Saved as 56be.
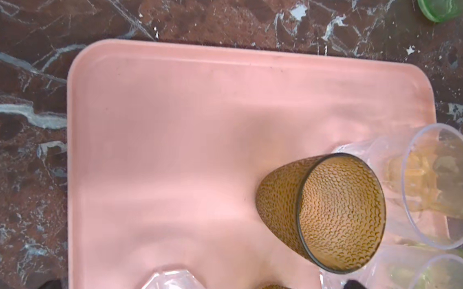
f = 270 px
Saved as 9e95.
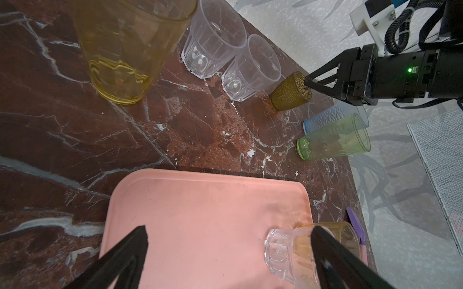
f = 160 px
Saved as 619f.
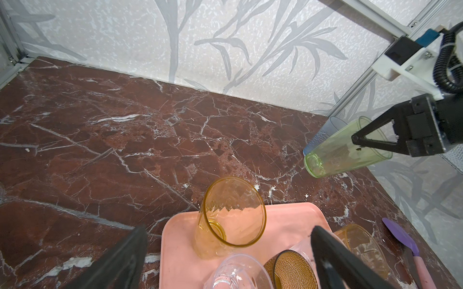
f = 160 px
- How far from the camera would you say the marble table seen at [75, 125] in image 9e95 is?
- It's about 0.172 m away.
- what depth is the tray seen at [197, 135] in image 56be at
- Close to 0.238 m.
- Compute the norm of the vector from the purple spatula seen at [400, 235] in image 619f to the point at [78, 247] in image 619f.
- Just about 0.751 m.
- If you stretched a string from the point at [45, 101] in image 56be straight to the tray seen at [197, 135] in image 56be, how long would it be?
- My estimate is 0.121 m.
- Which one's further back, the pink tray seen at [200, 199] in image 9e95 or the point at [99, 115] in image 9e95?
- The pink tray seen at [200, 199] in image 9e95, by depth.
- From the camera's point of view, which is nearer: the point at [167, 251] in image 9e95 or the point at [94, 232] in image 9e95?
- The point at [94, 232] in image 9e95 sits closer.
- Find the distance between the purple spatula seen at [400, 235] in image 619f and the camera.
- Depth: 0.464 m.
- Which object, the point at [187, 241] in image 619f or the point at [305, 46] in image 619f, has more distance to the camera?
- The point at [305, 46] in image 619f is the farther one.
